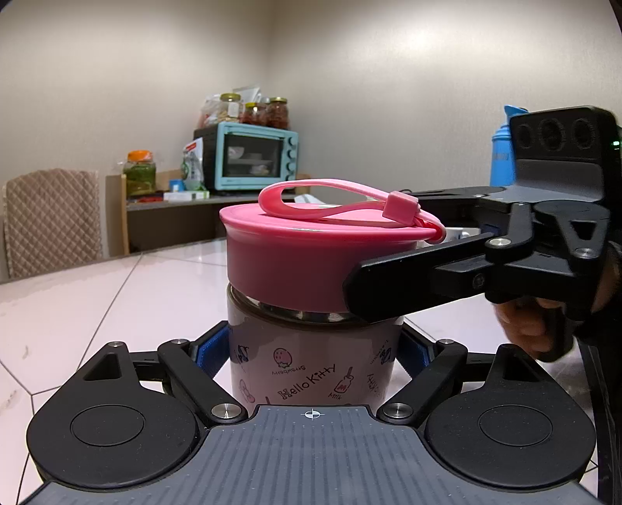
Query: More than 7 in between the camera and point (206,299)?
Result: yes
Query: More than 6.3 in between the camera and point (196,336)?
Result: yes
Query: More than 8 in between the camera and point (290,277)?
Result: no
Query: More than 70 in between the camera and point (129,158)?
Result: no
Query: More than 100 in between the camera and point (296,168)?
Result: no
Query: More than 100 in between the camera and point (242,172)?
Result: no
